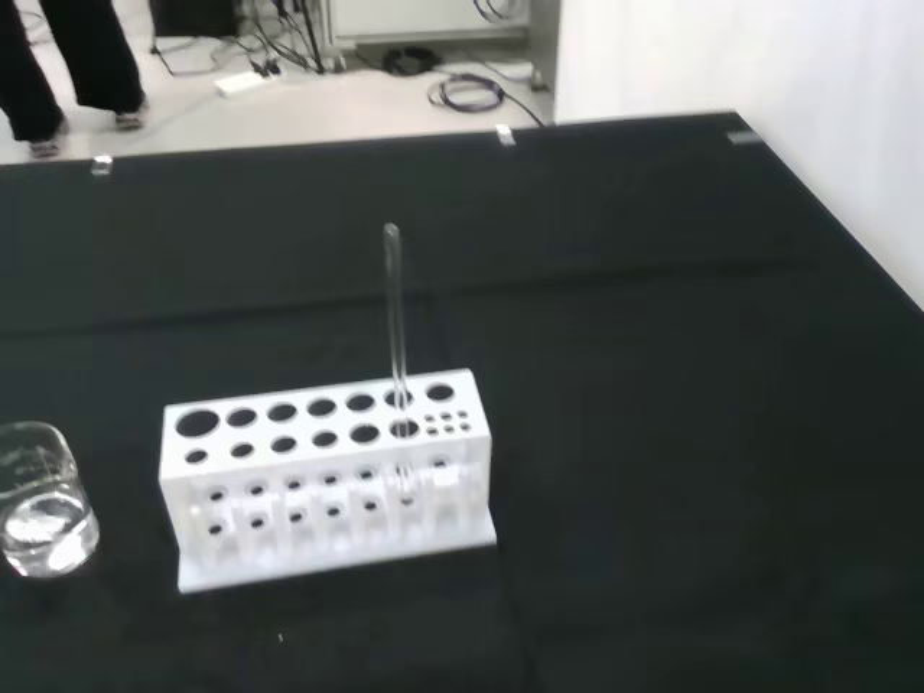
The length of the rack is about 9.1 in.
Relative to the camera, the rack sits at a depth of 25.5 in.
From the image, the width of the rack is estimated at 5.2 in.
